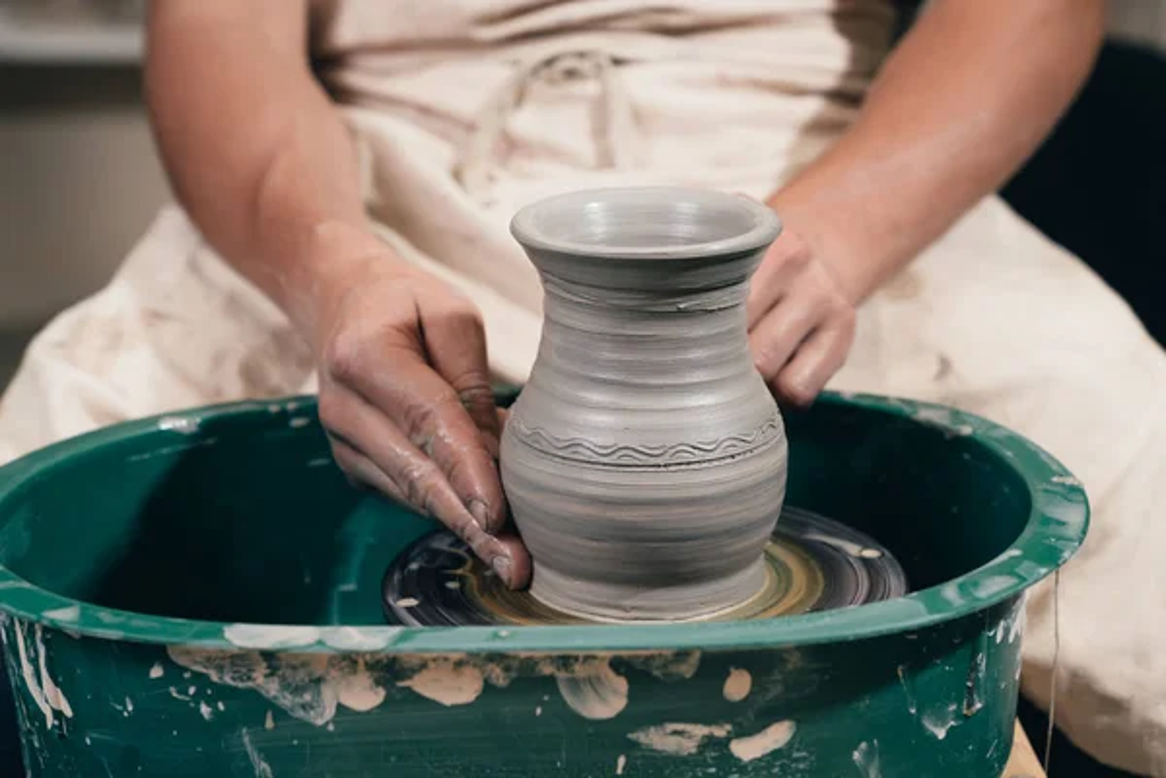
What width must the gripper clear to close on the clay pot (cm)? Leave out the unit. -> 12.0
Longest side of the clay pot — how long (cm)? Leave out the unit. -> 19.8
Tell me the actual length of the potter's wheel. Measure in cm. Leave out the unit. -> 26.1
